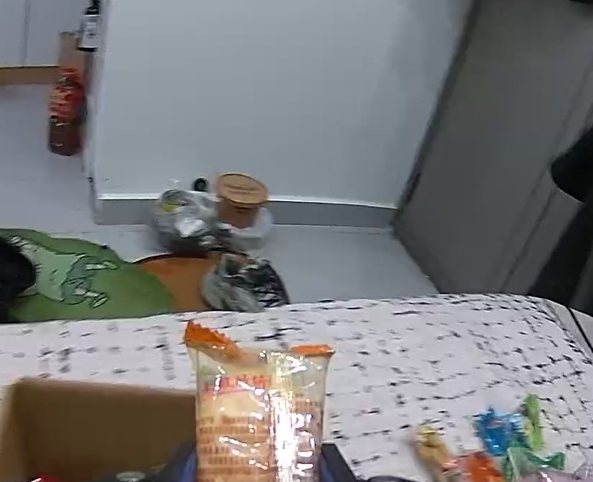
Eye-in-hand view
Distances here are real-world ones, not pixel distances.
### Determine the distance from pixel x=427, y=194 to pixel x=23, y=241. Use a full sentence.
distance from pixel x=427, y=194 to pixel x=23, y=241 is roughly 45.6 in

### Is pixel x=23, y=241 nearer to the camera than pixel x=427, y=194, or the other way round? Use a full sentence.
Checking pixel x=427, y=194 against pixel x=23, y=241, the one with less depth is pixel x=23, y=241.

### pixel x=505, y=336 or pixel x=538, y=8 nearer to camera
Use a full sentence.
Weighing pixel x=505, y=336 against pixel x=538, y=8 for camera distance, the nearer is pixel x=505, y=336.

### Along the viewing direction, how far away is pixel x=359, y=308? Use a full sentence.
In this image, the depth of pixel x=359, y=308 is roughly 20.9 in.

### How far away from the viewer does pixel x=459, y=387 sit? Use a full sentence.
The camera sees pixel x=459, y=387 at a depth of 18.2 in.

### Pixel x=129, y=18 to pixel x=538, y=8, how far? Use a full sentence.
distance from pixel x=129, y=18 to pixel x=538, y=8 is roughly 39.6 in

